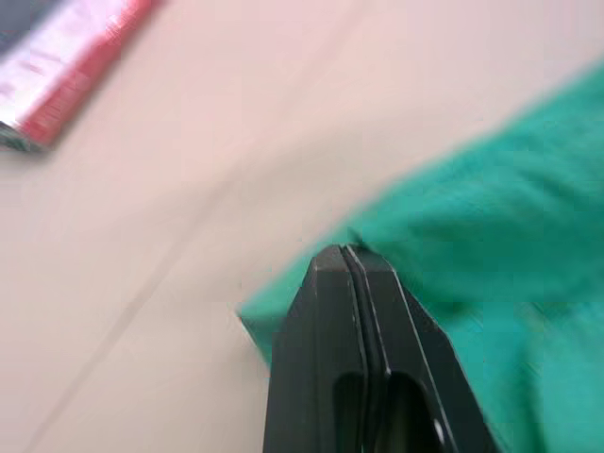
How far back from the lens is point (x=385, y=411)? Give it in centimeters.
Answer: 5.9
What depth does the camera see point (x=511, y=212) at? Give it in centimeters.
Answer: 8.9
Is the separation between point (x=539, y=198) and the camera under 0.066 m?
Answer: No
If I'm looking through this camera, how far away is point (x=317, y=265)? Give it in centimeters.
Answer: 7.5
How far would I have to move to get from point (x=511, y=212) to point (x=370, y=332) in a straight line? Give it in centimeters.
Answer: 5.2
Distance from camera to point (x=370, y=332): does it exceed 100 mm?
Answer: No
